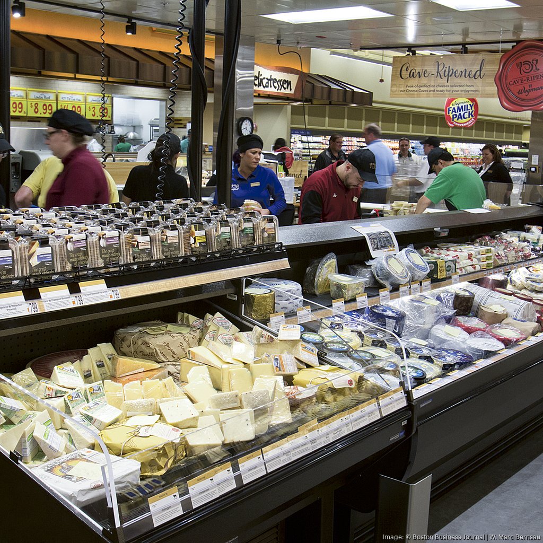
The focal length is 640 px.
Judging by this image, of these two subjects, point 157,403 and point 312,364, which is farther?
point 312,364

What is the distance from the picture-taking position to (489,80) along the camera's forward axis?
7.77 m

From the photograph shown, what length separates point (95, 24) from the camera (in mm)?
9734

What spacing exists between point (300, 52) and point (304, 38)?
14.0ft

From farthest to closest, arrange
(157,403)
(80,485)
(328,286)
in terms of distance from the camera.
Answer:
(328,286)
(157,403)
(80,485)

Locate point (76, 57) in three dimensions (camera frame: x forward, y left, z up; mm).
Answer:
(8695, 2655, 2907)

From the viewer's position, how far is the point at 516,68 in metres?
7.30

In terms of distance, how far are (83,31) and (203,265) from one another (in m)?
8.67

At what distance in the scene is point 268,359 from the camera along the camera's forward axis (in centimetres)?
230

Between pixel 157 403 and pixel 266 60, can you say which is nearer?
pixel 157 403

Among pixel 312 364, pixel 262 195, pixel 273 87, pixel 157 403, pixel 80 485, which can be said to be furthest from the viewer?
pixel 273 87

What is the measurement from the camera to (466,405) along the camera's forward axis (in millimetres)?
2656

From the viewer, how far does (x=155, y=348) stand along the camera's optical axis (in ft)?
7.52

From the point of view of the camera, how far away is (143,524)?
4.91 ft

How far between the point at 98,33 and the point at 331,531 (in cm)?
935

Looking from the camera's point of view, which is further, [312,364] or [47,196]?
[47,196]

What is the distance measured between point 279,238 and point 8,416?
173cm

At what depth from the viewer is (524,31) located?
737cm

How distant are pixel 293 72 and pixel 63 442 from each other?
10.4 metres

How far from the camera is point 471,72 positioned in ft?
25.9

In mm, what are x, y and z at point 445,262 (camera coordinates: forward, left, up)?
(3734, -1013, 54)

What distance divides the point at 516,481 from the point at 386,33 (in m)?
6.24

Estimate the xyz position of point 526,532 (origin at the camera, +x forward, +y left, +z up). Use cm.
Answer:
(286, -114, -117)
